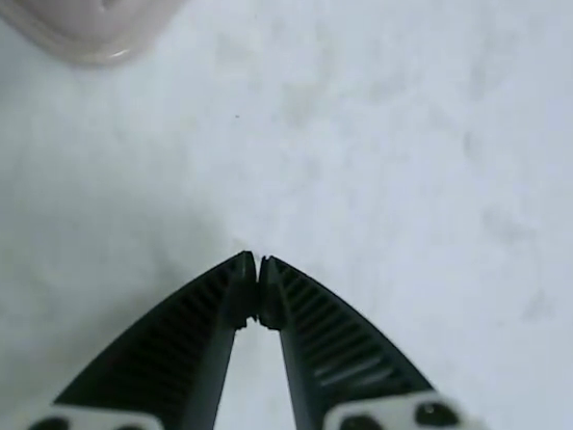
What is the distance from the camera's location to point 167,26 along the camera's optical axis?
0.553ft

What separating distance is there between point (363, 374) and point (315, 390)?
0.010m

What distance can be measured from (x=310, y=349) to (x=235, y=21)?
130mm

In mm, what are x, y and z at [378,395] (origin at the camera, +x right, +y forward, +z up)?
(17, 88, -33)

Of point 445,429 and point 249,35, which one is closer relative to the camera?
point 445,429

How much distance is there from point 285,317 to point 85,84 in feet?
0.356

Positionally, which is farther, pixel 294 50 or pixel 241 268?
pixel 294 50

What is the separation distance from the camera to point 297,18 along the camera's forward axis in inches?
7.30

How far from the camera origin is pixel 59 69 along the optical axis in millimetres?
157

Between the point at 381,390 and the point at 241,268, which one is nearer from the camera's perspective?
the point at 381,390

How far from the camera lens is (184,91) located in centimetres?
17.1

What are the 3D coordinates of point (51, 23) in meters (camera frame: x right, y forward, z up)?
(-0.075, 0.149, 0.062)

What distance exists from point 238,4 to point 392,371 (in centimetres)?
14.4

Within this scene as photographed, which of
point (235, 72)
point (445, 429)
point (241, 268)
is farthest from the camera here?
point (235, 72)

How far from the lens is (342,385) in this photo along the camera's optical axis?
8.9 cm

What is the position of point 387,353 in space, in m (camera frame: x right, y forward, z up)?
(0.020, 0.097, -0.028)

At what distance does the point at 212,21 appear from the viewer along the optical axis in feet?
0.571

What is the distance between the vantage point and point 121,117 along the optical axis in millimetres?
163

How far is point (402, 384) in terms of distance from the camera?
90 mm

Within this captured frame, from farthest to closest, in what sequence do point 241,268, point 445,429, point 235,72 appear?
point 235,72, point 241,268, point 445,429

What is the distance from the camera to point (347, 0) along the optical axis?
0.631 feet

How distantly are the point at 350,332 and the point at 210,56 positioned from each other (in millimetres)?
118

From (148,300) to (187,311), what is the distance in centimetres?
6.1
